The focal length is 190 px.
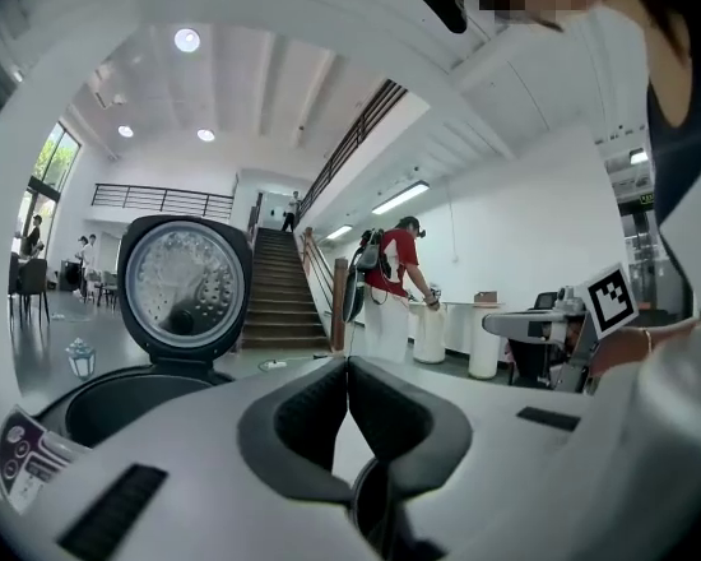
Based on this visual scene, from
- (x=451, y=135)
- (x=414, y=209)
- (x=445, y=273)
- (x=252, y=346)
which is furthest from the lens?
(x=414, y=209)

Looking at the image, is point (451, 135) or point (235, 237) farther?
point (451, 135)

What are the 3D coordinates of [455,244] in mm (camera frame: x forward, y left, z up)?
(2483, -1477, 491)

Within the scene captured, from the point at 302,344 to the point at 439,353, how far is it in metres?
1.767

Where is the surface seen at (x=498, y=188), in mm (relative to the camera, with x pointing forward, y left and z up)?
(1869, -1835, 1095)

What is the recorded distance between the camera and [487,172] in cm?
197.8

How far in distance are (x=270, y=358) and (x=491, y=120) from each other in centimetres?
333.3

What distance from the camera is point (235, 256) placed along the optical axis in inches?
12.47

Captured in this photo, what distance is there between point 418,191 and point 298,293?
265.1 cm

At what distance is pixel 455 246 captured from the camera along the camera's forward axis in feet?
8.139

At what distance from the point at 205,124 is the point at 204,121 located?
0.100 meters

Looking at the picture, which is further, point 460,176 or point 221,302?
point 460,176

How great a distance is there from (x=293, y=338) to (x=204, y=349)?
96.56 inches

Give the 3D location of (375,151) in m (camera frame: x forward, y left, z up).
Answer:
(2.011, -0.310, 1.551)

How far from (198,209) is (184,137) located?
8.110 feet

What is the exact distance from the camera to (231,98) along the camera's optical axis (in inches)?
124.00

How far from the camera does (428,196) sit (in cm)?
290.3

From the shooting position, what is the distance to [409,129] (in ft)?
4.958

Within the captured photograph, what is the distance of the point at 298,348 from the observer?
2.505m

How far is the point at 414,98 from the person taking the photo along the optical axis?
54.28 inches

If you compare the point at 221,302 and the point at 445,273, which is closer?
the point at 221,302

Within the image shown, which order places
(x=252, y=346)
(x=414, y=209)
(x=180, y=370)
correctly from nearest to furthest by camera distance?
1. (x=180, y=370)
2. (x=252, y=346)
3. (x=414, y=209)

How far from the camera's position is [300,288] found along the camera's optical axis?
144.05 inches
